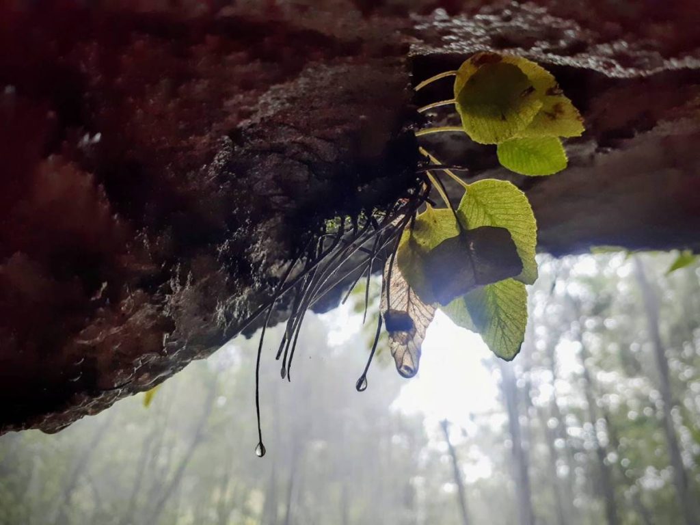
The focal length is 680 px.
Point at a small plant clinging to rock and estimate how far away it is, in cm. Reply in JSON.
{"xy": [445, 237], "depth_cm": 18.8}
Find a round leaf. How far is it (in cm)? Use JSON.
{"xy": [544, 91], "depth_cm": 16.0}
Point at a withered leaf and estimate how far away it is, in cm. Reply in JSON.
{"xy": [405, 322], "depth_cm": 19.8}
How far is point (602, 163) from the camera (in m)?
0.212
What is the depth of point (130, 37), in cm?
13.6
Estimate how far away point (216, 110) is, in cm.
15.3
